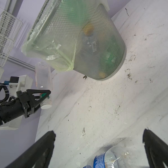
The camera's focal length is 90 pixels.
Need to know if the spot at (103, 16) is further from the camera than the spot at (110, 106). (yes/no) no
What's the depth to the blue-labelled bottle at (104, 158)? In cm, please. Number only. 25
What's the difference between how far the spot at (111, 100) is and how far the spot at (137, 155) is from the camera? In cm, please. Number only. 11
